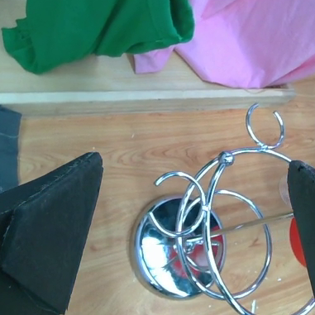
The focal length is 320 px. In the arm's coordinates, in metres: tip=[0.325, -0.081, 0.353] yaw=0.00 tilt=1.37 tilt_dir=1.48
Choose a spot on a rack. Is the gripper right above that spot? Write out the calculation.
Rack: pixel (165, 248)
Spot straight below the gripper: (88, 241)
Error right in the image ≈ 0.102 m
Error up in the image ≈ -0.004 m
Image right, in the arm's axes = (cos(yaw), sin(yaw)) = (cos(0.00), sin(0.00)) = (1.000, 0.000)
Image up, in the arm's axes = (-sin(yaw), cos(yaw)) = (0.000, 1.000)
Move = error right * image right + error up * image up = 0.102 * (1.000, 0.000) + (-0.004) * (0.000, 1.000) = (0.102, -0.004) m
New position = tip + move = (0.325, -0.081) + (0.102, -0.004) = (0.427, -0.085) m
Length of the move = sqrt(0.102^2 + (-0.004)^2) = 0.102 m
Lined up (within 0.02 m)? 0.102 >= 0.02, so no
